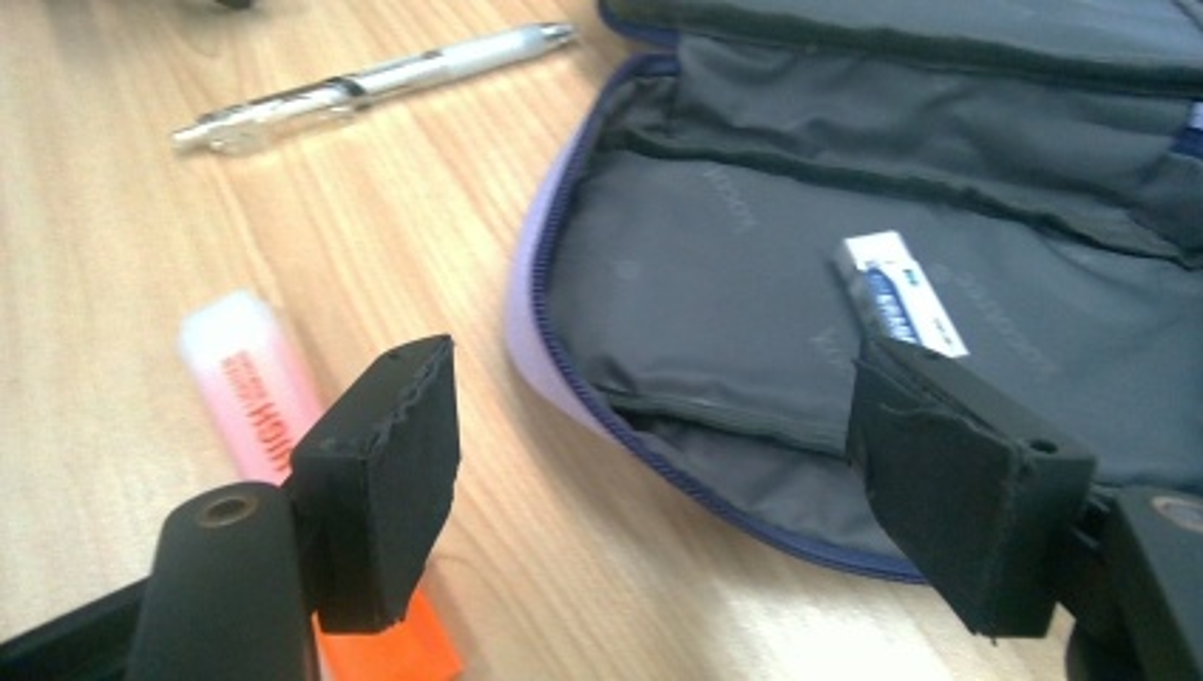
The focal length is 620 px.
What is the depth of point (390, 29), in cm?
24.2
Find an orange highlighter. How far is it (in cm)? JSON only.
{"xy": [245, 361], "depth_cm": 16.7}
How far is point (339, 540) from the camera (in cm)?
6.8
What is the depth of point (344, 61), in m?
0.23
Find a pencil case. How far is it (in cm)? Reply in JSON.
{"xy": [980, 129], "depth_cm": 19.5}
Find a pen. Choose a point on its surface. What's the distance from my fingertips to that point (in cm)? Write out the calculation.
Where the fingertips would meet: at (649, 375), depth ≈ 11.2 cm
Pen: at (236, 131), depth ≈ 21.1 cm
Forward = object depth - fingertip depth = 21.1 - 11.2 = 9.9 cm
Right of the fingertips ≈ -13.4 cm
Down from the fingertips ≈ -7.8 cm
Straight-line distance = sqrt(forward^2 + right^2 + down^2) = sqrt(9.9^2 + (-13.4)^2 + (-7.8)^2) = 18.4 cm
